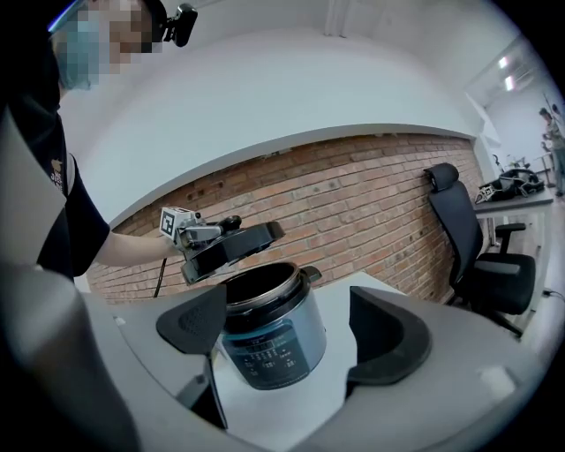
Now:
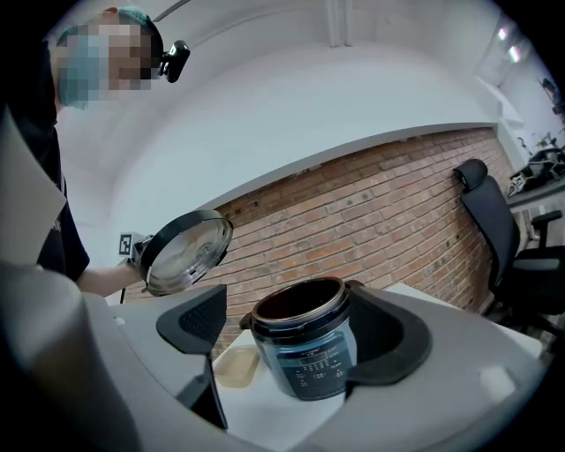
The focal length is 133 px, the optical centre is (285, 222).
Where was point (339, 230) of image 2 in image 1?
[303, 217]
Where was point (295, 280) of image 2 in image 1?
[256, 265]
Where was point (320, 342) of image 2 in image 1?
[266, 330]
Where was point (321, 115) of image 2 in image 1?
[298, 98]
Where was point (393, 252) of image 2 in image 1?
[355, 241]
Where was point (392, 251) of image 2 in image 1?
[355, 240]
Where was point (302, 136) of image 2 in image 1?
[274, 117]
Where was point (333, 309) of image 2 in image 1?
[282, 295]
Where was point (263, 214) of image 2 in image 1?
[227, 196]
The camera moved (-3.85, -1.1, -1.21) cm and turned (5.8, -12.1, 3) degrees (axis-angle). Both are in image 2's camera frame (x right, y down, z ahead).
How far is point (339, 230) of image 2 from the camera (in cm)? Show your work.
Match in image 1: (303, 217)
Lens distortion: small
Corrected for the turn = (303, 217) rotated by (-5.8, 12.1, -3) degrees = (333, 229)
Shift in x = 333 - 339 = -6 px, too small to triangulate
Depth by eye ≈ 60.0 cm
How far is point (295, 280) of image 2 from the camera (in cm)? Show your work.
Match in image 1: (256, 265)
Lens distortion: small
Corrected for the turn = (256, 265) rotated by (-5.8, 12.1, -3) degrees = (287, 280)
Shift in x = 287 - 295 = -8 px, too small to triangulate
Depth by eye ≈ 60.6 cm
